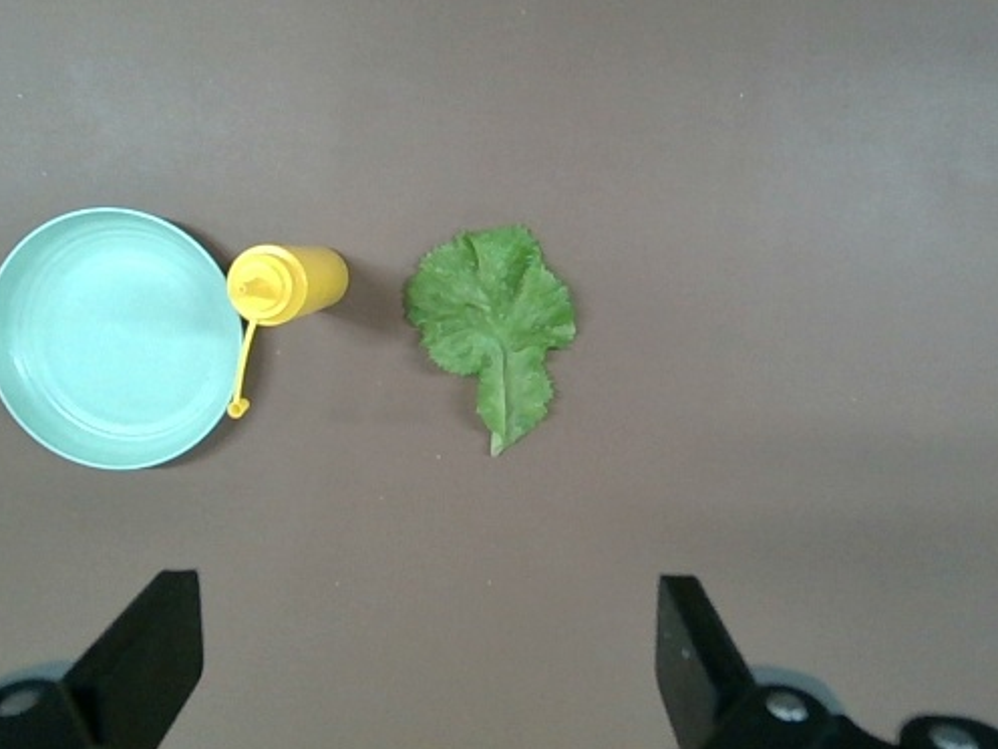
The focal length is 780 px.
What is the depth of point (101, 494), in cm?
61.9
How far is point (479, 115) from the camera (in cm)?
57.9
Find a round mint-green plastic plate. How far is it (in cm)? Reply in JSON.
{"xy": [113, 327], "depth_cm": 60.0}
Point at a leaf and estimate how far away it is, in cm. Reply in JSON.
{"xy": [489, 307], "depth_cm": 58.2}
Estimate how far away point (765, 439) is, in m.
0.594
